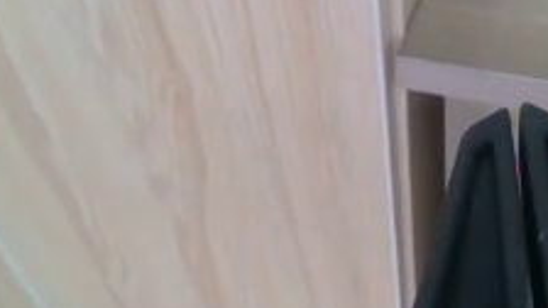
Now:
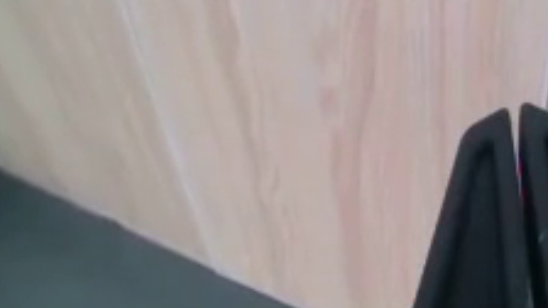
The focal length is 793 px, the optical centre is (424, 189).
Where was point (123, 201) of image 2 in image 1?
out of view
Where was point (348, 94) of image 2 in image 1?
[180, 176]
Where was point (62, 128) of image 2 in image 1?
out of view
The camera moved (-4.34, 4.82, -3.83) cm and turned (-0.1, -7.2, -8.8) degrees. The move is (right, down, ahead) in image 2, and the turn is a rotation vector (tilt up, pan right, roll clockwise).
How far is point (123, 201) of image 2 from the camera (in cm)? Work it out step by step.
Same point in image 1: out of view, so can't triangulate
Estimated depth ≈ 102.3 cm
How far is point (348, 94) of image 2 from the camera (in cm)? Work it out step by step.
Same point in image 1: (180, 176)
Lens distortion: small
With the camera's turn undone = (180, 176) rotated by (0.1, 7.2, 8.8) degrees = (290, 146)
Parallax in x = 290 - 348 = -58 px
Pixels from centre = 290 - 424 = -134 px
Depth = (focal length × move right - pixels from centre × move ahead) / parallax = (793 × (-4.34) - (-134) × (-3.83)) / (-58) = (-3441.62 - 513.22) / (-58) = -3954.84 / (-58) = 68.2 cm
